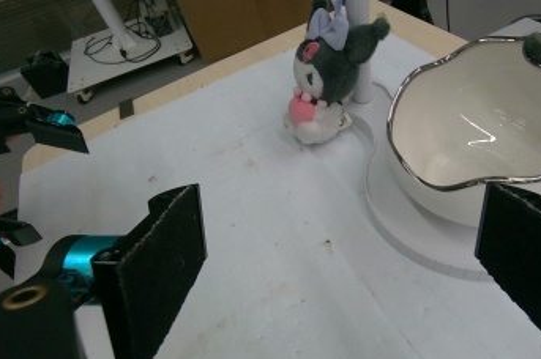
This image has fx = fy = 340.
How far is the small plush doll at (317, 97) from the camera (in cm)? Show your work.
Physical span ≈ 11.1 cm
Endpoints: (300, 141), (348, 23)
Span in pixels = √((348 - 300)² + (141 - 23)²) = 127 px
Distance = focal length × physical span / span in pixels = 340 × 11.1 / 127 = 29.7 cm
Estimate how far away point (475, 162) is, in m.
0.279
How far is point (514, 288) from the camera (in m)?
0.086
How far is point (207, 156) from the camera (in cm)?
37.4
